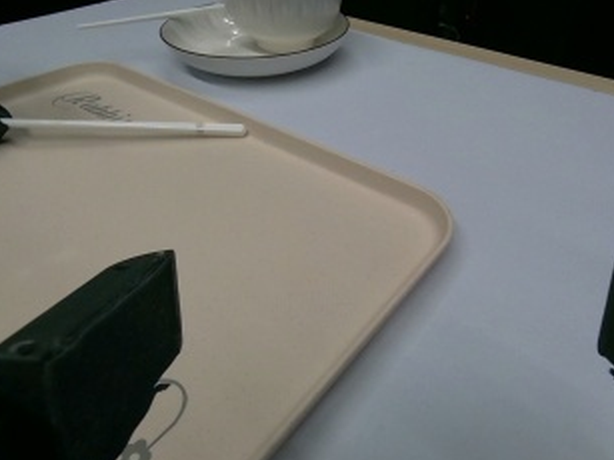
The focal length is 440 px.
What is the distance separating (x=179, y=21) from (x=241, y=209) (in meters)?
0.275

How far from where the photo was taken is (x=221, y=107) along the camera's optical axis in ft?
1.099

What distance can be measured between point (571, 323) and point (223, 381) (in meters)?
0.155

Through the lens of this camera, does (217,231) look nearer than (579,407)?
No

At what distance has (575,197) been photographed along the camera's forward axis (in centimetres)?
25.0

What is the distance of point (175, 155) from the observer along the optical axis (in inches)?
12.05

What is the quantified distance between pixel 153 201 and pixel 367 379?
169 millimetres

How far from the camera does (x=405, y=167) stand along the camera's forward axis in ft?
0.932

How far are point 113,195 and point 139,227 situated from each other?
0.131 ft

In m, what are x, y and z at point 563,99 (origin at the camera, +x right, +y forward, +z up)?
(0.210, 0.339, 0.108)

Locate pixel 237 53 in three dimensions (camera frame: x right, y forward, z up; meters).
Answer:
(-0.065, 0.418, 0.167)

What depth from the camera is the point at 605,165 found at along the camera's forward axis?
0.272m

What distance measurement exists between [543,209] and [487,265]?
6.2 centimetres

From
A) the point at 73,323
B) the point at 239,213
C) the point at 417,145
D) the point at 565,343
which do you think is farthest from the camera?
the point at 417,145

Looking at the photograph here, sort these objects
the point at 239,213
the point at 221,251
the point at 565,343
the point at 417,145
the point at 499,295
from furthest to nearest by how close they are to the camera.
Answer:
the point at 417,145
the point at 239,213
the point at 221,251
the point at 499,295
the point at 565,343

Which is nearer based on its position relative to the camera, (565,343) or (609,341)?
(609,341)

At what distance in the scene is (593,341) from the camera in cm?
18.0

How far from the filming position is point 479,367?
6.93 inches

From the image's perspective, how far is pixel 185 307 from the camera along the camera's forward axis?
209 mm

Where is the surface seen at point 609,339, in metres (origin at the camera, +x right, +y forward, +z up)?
(0.061, 0.083, -0.022)

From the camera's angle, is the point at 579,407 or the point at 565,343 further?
the point at 565,343

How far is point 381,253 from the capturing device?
0.738ft

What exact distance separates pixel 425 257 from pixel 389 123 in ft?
0.466
